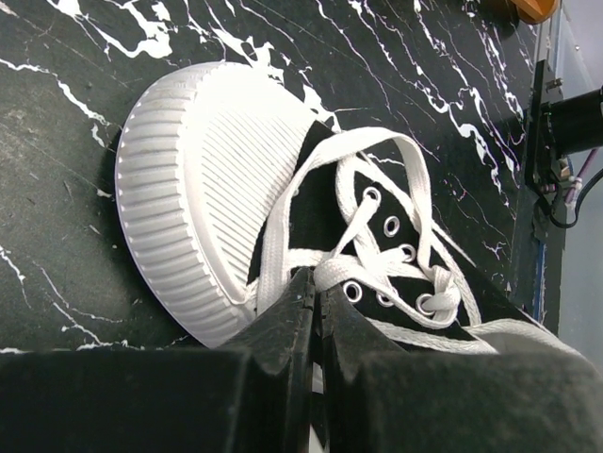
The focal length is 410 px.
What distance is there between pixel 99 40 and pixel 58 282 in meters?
0.085

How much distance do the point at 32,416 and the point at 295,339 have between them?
0.058 metres

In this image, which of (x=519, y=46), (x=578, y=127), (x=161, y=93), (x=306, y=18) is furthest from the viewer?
(x=519, y=46)

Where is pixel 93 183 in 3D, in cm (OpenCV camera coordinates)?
(-6.9, -1.4, 14.0)

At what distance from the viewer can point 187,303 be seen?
131mm

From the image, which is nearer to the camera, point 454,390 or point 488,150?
point 454,390

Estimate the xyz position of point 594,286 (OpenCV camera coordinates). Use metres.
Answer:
(0.392, 0.080, 0.519)

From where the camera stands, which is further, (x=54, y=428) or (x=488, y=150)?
(x=488, y=150)

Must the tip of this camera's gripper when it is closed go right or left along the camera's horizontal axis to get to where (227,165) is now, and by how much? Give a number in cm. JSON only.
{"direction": "left", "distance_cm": 2.8}

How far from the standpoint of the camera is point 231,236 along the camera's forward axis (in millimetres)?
125

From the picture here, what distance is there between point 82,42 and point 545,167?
44.6 centimetres

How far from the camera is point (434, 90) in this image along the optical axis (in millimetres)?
304

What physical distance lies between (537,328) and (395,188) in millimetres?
104

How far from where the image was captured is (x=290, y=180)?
0.465ft

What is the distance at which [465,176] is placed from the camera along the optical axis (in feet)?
1.042

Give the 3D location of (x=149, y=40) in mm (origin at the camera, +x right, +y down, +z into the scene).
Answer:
(-58, -72, 160)

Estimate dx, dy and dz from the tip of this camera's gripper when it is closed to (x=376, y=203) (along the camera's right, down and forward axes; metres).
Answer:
(0.024, -0.028, 0.010)

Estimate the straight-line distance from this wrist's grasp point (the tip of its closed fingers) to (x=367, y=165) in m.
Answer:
0.050

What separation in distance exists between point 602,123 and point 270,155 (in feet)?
1.411

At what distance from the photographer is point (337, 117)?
0.742 feet

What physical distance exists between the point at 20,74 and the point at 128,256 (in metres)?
0.065

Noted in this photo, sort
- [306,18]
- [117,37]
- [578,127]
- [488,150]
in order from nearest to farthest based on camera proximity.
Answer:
[117,37] → [306,18] → [488,150] → [578,127]

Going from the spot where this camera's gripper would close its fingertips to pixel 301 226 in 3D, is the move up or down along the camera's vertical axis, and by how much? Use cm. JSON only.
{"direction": "up", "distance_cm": 1.9}

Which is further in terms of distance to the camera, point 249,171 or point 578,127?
point 578,127

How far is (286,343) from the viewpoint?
0.081 m

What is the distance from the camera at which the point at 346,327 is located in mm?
90

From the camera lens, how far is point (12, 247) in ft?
0.401
